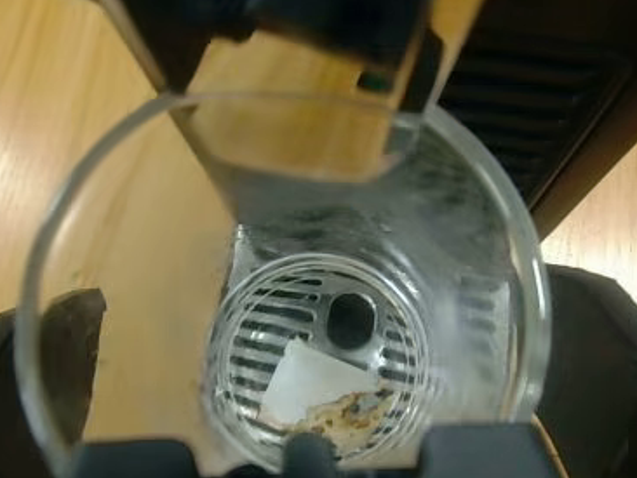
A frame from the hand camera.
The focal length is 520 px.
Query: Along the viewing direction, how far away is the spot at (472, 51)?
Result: About 7.3 centimetres.
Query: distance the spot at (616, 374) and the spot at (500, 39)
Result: 5.4 centimetres
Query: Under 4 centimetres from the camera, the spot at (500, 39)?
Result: no
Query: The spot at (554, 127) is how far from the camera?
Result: 8.6 centimetres, roughly.
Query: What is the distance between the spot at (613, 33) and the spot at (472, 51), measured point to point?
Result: I get 1.6 centimetres.
